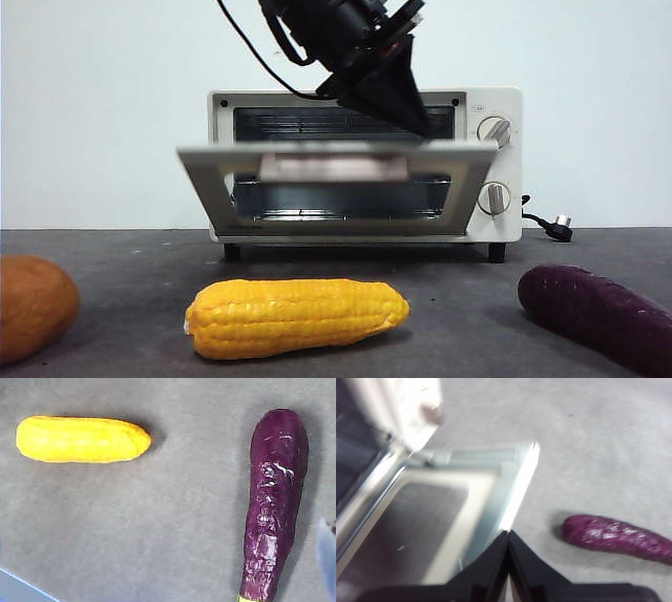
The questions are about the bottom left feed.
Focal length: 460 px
* **the eggplant near <274, 509> fingertip range:** 21.2 cm
* **side shift to align with the corn near <82, 440>:** Left by 7.0 cm
* **the corn near <82, 440> forward distance from tips along the gripper's axis:** 26.1 cm
